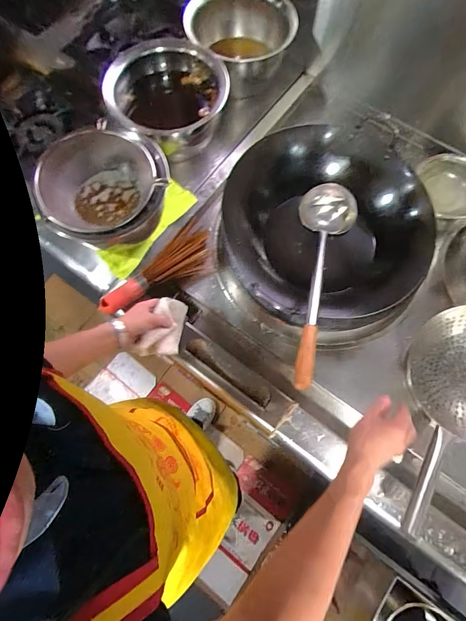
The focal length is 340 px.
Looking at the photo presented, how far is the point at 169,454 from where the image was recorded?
1.819ft

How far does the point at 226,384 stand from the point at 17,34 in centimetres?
121.0

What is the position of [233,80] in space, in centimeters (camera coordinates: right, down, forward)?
(0.1, -61.1, 89.3)

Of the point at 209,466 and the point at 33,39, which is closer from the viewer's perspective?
the point at 209,466

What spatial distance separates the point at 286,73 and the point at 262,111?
114 mm

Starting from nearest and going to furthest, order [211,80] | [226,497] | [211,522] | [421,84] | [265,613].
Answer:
[265,613], [211,522], [226,497], [211,80], [421,84]

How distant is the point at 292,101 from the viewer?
1006 millimetres

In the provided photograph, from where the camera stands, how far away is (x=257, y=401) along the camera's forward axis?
728 mm

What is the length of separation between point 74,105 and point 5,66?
0.825ft

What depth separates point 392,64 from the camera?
37.30 inches

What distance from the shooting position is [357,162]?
2.528ft

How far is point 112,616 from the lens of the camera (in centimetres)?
20.8

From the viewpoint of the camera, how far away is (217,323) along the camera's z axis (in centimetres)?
84.5

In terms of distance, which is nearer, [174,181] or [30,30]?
[174,181]

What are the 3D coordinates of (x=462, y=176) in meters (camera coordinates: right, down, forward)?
(0.594, -0.348, 0.871)

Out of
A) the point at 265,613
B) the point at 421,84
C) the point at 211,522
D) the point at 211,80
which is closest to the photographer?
the point at 265,613

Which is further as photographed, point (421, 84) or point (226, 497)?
point (421, 84)

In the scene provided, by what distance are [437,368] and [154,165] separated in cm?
79.1

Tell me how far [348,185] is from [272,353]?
44.5 centimetres

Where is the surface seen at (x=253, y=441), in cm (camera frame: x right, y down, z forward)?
(8.4, 54.7, 140.0)

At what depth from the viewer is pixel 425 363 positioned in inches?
31.00

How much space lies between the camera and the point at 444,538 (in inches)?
25.33

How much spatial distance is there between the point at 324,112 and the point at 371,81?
14.9 cm
